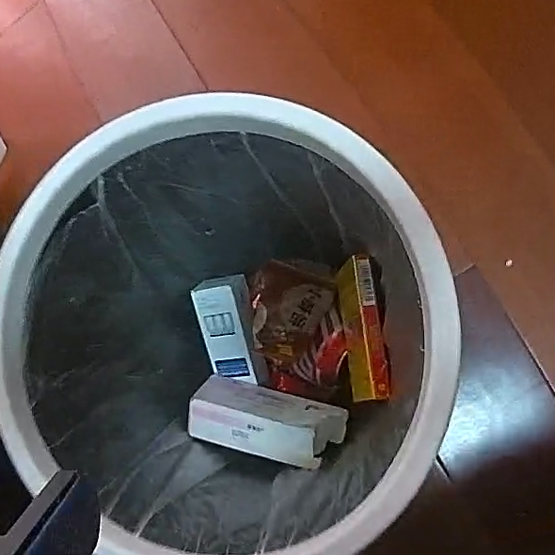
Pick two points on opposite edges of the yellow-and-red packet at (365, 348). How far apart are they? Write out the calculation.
Real size: about 10.1 cm
Edge pixels: (351, 256), (373, 400)
Size in pixels = sqrt((373 - 351)^2 + (400 - 256)^2) = 146 px
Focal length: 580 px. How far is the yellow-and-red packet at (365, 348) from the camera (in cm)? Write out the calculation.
Distance from the camera = focal length * real size / size in pixels = 580 * 10.1 / 146 = 40.1 cm
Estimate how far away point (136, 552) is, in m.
0.267
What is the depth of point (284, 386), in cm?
46.6
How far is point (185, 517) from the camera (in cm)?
31.4
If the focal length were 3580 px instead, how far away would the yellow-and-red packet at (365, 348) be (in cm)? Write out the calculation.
Distance from the camera = focal length * real size / size in pixels = 3580 * 10.1 / 146 = 247.7 cm
